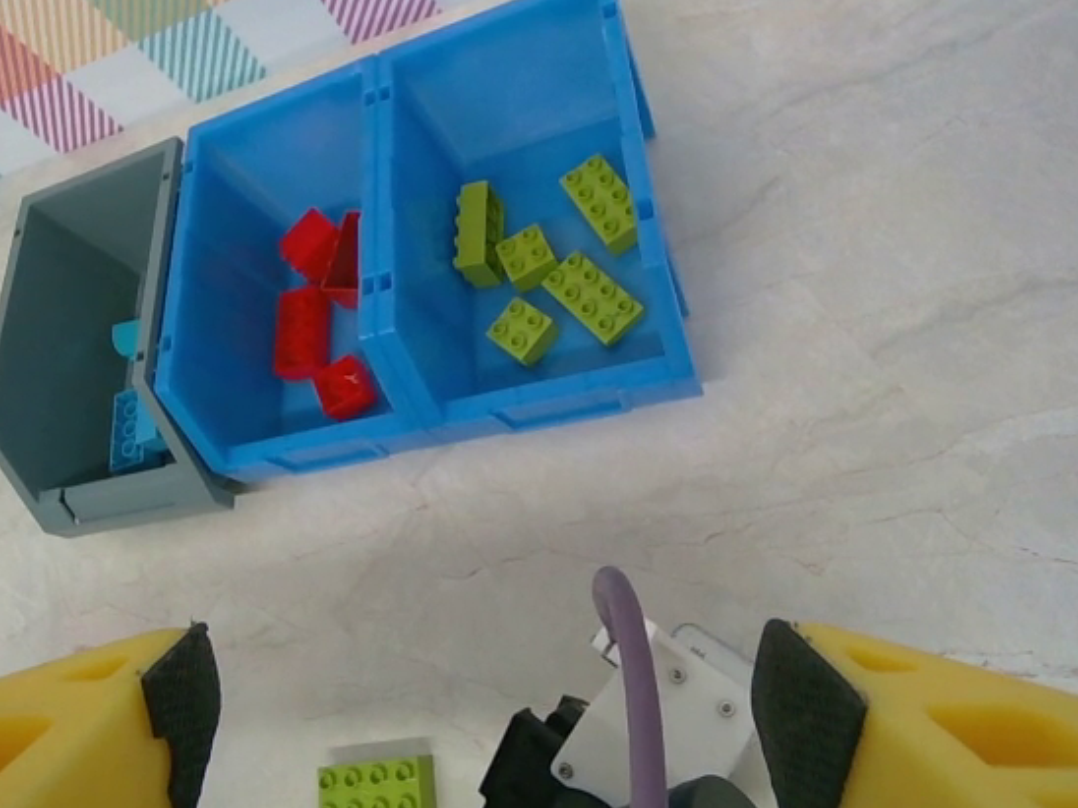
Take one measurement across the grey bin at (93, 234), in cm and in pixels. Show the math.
Physical span ≈ 25.7 cm
Edges: (61, 184), (113, 528)
Apparent span = √((113 − 61)² + (528 − 184)²) = 348 px
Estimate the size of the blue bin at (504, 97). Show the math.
Physical span ≈ 24.7 cm
Edges: (469, 19), (543, 425)
Apparent span = √((543 − 469)² + (425 − 19)²) = 413 px
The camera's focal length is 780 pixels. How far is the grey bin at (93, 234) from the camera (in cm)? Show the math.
Distance = focal length × physical span / apparent span = 780 × 25.7 / 348 = 57.6 cm
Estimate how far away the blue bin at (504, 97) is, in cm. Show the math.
Distance = focal length × physical span / apparent span = 780 × 24.7 / 413 = 46.6 cm
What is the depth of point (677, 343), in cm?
37.8
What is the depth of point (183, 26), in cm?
66.7
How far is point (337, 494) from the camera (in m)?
0.51
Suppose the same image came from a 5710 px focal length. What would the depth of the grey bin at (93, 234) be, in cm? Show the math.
Distance = focal length × physical span / apparent span = 5710 × 25.7 / 348 = 421.7 cm
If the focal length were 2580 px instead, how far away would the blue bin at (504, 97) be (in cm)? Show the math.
Distance = focal length × physical span / apparent span = 2580 × 24.7 / 413 = 154.3 cm
